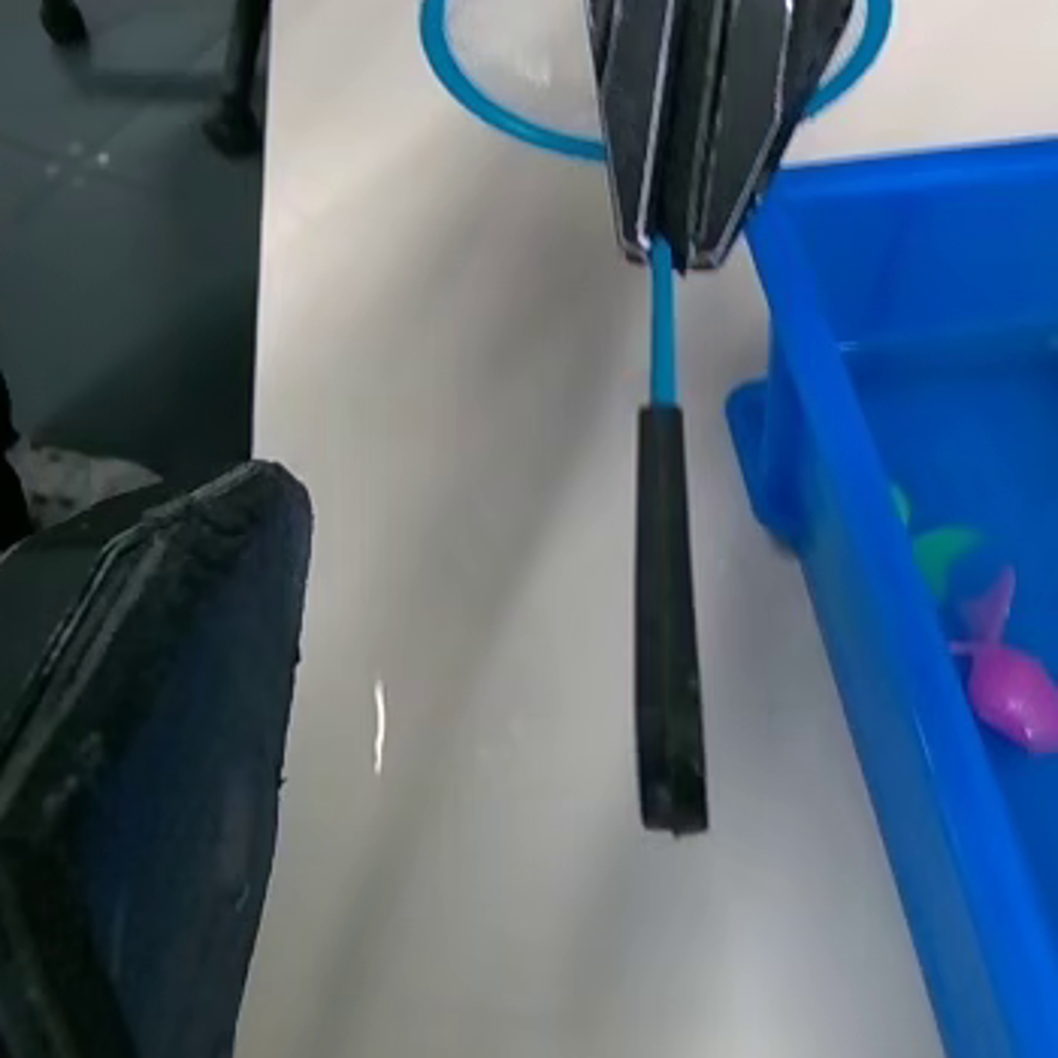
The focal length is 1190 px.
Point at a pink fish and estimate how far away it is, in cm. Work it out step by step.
Pixel: (1017, 699)
Opposite edges: (976, 598), (1036, 750)
Apparent span = √((1036 − 976)² + (750 − 598)²) = 163 px
Physical span ≈ 3.4 cm
Depth = focal length × physical span ÷ apparent span = 1190 × 3.4 ÷ 163 = 24.8 cm
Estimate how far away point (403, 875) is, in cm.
24.4
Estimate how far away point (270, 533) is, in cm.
9.1
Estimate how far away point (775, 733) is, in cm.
25.7
